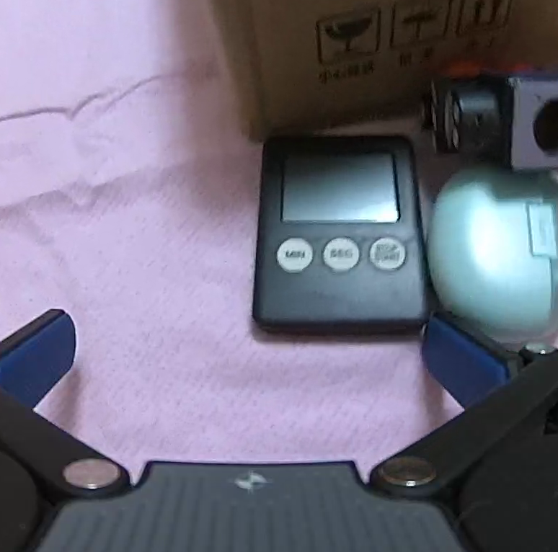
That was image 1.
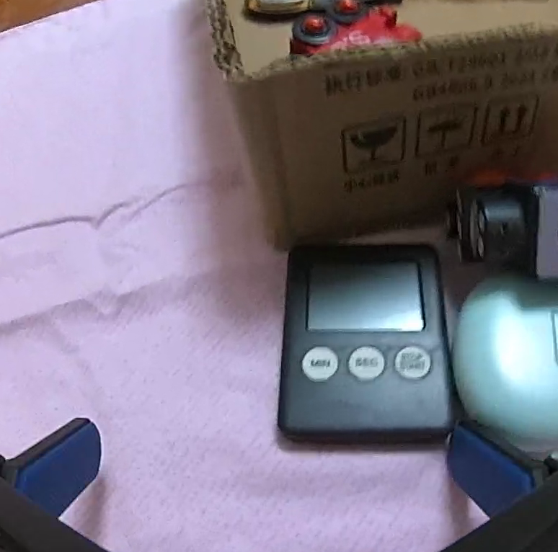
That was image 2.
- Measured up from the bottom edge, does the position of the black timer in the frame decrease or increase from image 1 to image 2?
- decrease
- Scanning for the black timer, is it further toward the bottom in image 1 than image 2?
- no
